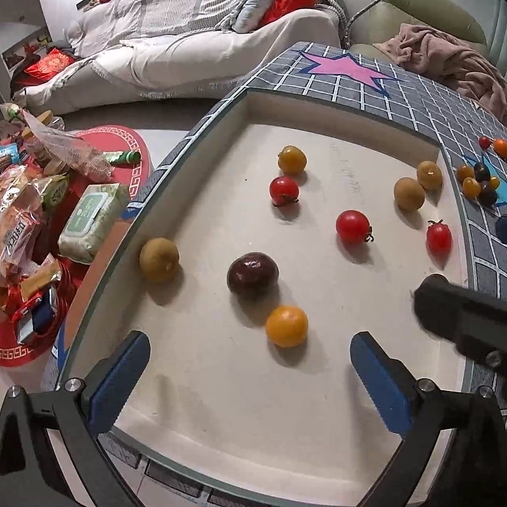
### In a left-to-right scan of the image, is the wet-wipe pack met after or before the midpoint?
Before.

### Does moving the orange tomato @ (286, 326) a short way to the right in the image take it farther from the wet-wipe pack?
Yes.

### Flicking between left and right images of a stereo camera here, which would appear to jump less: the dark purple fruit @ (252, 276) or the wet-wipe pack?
The wet-wipe pack.

